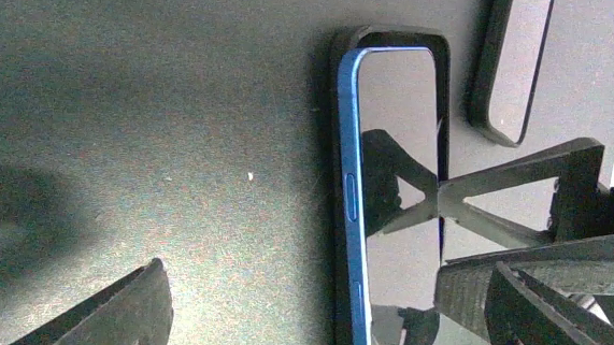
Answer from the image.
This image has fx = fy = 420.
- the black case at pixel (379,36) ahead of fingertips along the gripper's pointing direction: 0.093 meters
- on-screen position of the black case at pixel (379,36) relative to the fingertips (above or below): Above
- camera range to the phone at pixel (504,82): 0.254 meters
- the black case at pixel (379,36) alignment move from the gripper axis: Right 0.019 meters, up 0.038 meters
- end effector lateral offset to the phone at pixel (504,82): Right 0.105 meters
